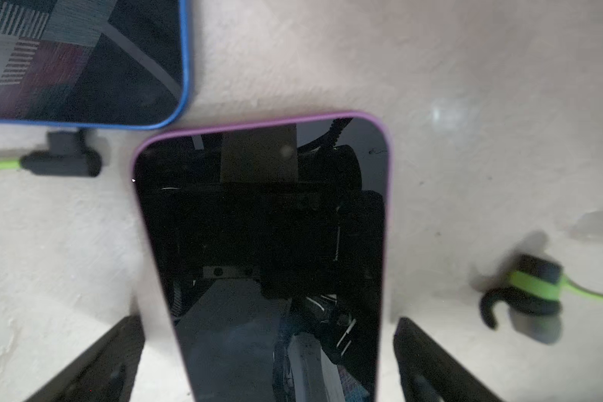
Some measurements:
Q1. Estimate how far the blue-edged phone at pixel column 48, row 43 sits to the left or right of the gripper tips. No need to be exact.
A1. Left 5cm

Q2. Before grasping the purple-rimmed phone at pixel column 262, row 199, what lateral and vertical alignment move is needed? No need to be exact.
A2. Left 0cm, up 5cm

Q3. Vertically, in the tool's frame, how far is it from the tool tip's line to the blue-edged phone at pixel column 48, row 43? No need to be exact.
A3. Up 9cm

